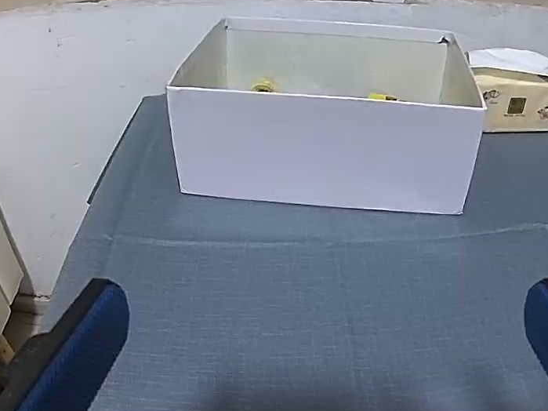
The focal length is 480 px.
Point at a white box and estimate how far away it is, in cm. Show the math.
Position in the image: (328, 149)
Opposite edges: (167, 102), (483, 124)
Span in the image = sqrt((483 - 167)**2 + (124 - 102)**2) = 317 px
Physical span ~ 27.9 cm
Depth = focal length * physical span / span in the image = 480 * 27.9 / 317 = 42.2 cm
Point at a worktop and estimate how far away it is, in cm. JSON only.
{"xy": [339, 345], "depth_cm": 33.4}
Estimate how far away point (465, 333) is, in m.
0.34
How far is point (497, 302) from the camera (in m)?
0.37
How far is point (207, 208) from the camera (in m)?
0.46
